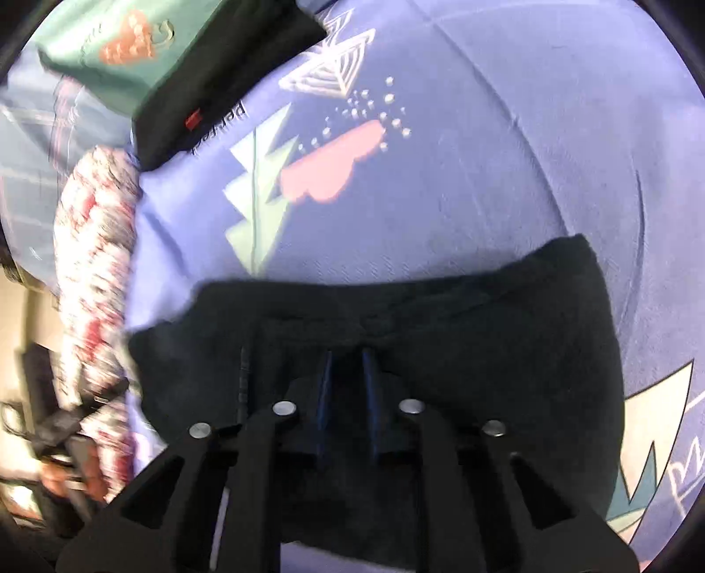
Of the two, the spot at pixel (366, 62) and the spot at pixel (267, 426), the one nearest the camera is the spot at pixel (267, 426).
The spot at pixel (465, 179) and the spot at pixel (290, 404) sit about 0.133 meters from each other.
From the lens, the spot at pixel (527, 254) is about 0.106 meters away.
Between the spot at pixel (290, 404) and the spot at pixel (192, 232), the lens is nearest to the spot at pixel (290, 404).
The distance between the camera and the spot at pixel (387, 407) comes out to 0.079 meters.
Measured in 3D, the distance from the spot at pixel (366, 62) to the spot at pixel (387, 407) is 0.244 meters.
